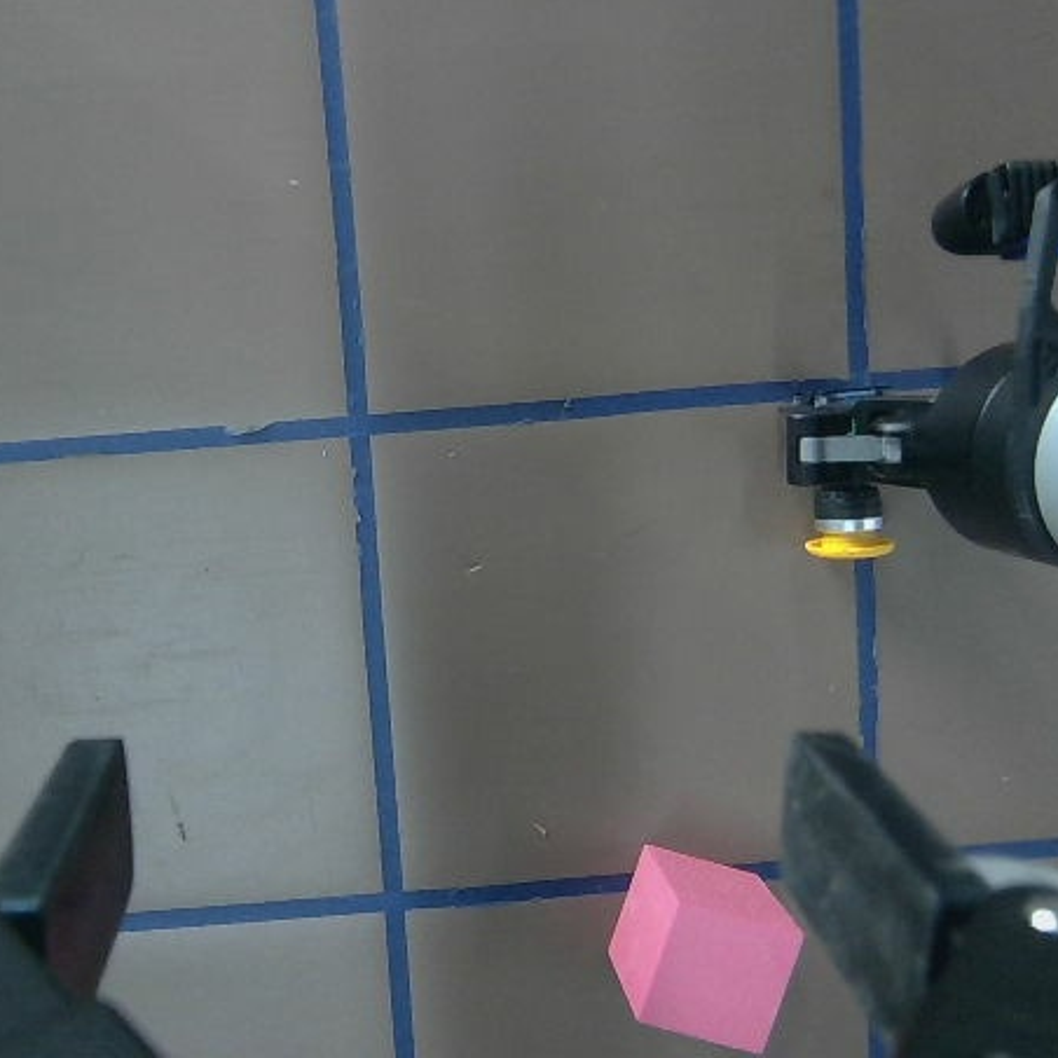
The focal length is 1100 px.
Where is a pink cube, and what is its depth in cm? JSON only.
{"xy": [703, 946], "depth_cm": 47.6}
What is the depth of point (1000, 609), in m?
0.531
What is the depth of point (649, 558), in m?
0.527
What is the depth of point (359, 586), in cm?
52.8
